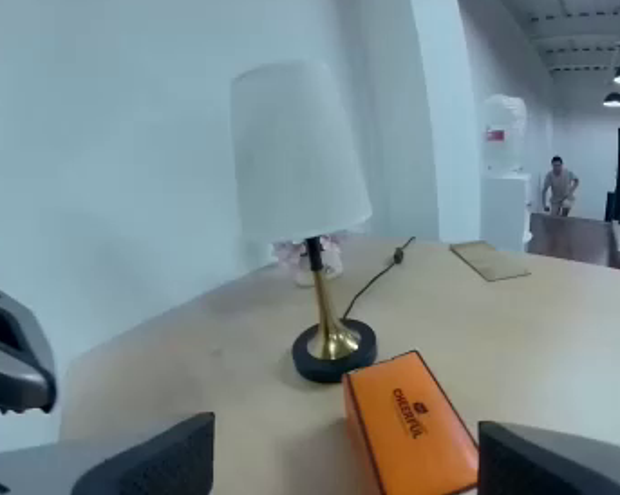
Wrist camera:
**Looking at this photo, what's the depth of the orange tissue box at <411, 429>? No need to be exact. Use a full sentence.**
The orange tissue box at <411, 429> lies at roughly 7 in from the camera.

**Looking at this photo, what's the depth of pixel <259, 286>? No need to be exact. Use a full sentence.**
Pixel <259, 286> lies at roughly 28 in from the camera.

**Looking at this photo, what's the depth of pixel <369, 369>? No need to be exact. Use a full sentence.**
Pixel <369, 369> lies at roughly 10 in from the camera.

